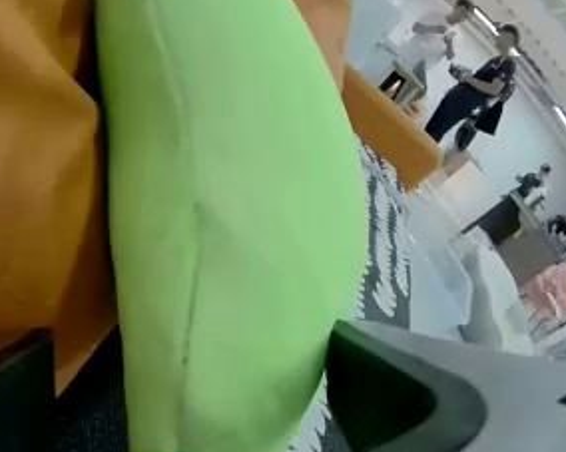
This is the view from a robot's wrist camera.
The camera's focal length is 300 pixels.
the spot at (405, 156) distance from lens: 34.5 inches
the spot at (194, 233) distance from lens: 3.4 inches
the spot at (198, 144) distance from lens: 3.4 inches
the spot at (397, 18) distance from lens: 44.4 inches
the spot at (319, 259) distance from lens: 4.3 inches
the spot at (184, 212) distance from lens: 3.4 inches
